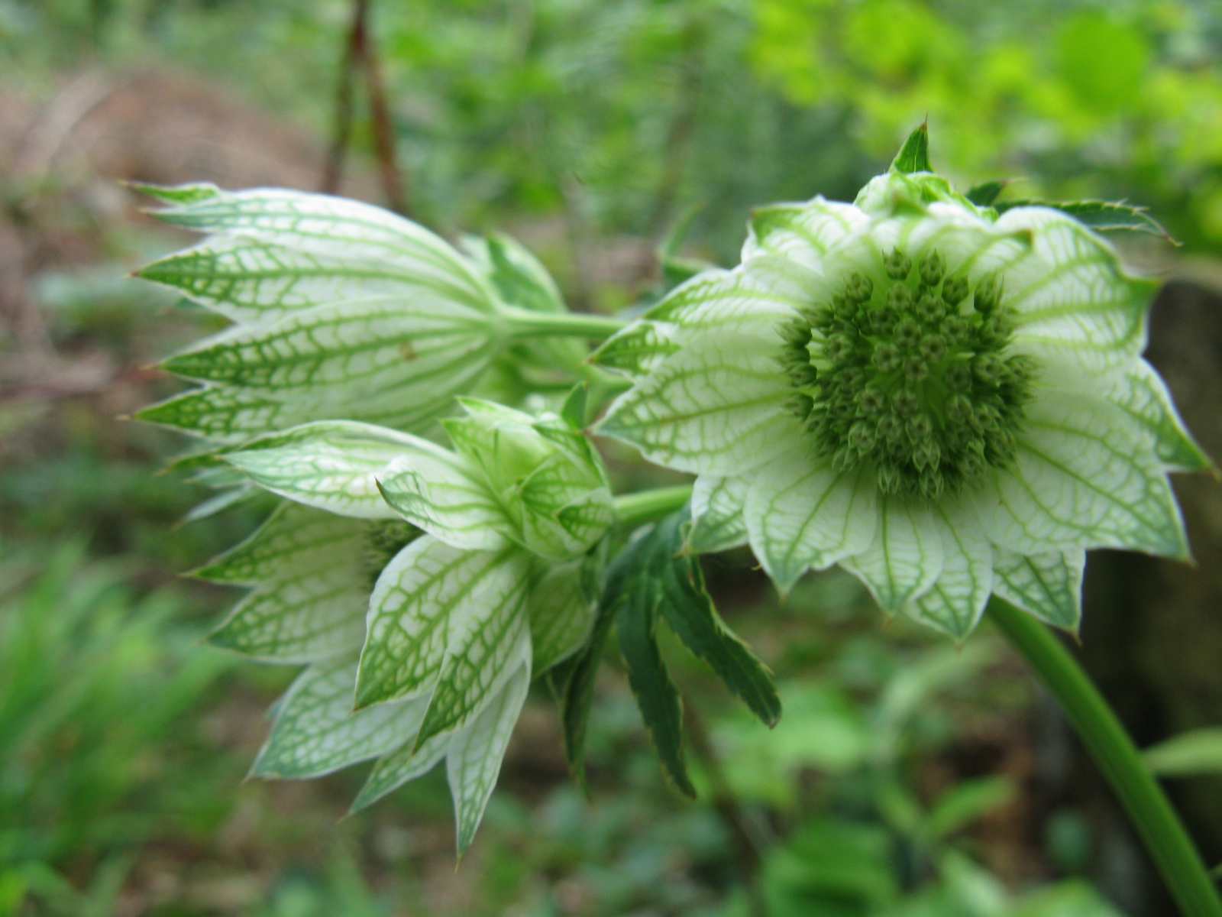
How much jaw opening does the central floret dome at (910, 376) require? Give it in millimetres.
14
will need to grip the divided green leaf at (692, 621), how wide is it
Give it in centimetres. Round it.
1
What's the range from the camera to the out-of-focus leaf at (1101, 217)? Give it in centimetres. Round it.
6
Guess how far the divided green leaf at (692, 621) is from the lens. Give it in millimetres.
67
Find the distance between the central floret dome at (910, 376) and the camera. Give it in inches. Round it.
3
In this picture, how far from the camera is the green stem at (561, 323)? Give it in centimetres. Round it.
8
